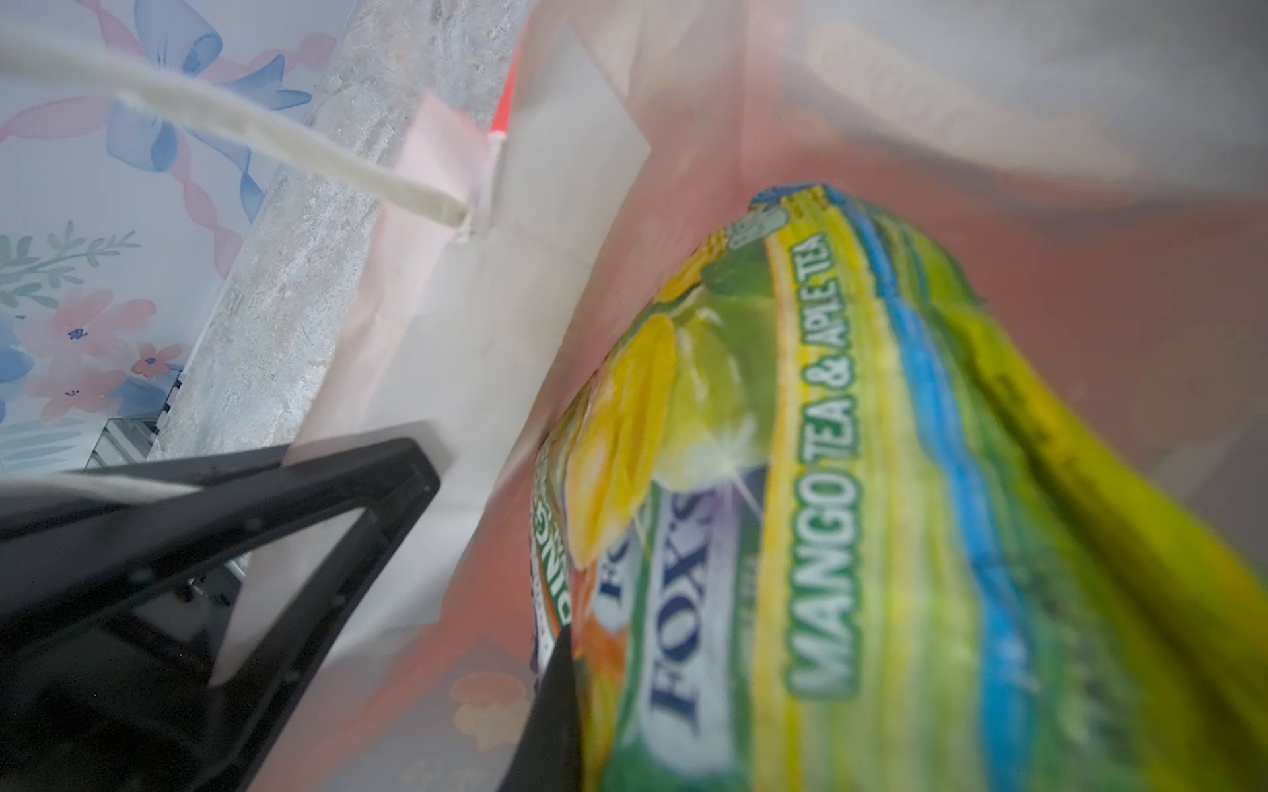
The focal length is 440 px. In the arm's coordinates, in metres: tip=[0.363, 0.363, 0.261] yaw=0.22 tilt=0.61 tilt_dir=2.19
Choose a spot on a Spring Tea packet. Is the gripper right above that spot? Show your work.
Spring Tea packet: pixel (856, 532)
Going straight down, the gripper lands at: (594, 650)
Offset right in the image ≈ 0.043 m
Offset up in the image ≈ 0.030 m
Image right, in the arm's axes = (cos(yaw), sin(yaw)) = (cos(0.22), sin(0.22)) = (0.976, 0.218)
Image up, in the arm's axes = (-sin(yaw), cos(yaw)) = (-0.218, 0.976)
Move = offset right × image right + offset up × image up = 0.043 × (0.976, 0.218) + 0.030 × (-0.218, 0.976) = (0.035, 0.039) m
Target = tip + move = (0.363, 0.363) + (0.035, 0.039) = (0.398, 0.402) m
Length of the move = √(0.035² + 0.039²) = 0.052 m
Lined up (within 0.02 m)? 0.052 ≥ 0.02, so no
